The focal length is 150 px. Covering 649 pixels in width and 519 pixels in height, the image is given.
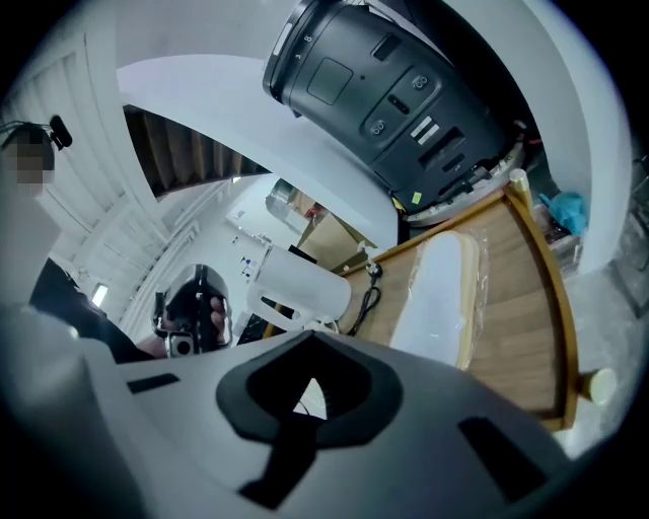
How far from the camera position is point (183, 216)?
217.2 centimetres

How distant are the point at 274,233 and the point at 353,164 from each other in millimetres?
2882

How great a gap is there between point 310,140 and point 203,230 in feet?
10.880

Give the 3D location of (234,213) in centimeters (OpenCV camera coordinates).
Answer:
(-199.4, -108.9, 329.9)

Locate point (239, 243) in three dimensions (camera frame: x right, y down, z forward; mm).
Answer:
(-1745, -340, 3166)

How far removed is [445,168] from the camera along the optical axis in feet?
1.484

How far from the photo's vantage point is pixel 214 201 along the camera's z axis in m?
3.105

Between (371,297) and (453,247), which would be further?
(371,297)

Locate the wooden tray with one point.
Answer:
(523, 336)

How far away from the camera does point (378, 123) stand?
0.434 meters

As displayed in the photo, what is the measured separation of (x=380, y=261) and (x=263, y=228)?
344.9 cm

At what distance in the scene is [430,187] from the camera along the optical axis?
21.12 inches

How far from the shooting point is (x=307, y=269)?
395 mm

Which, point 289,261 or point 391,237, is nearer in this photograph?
point 289,261

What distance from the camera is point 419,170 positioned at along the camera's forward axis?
510 mm

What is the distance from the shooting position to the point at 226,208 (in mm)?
3257

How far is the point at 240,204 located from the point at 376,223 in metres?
3.644

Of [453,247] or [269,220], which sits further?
[269,220]
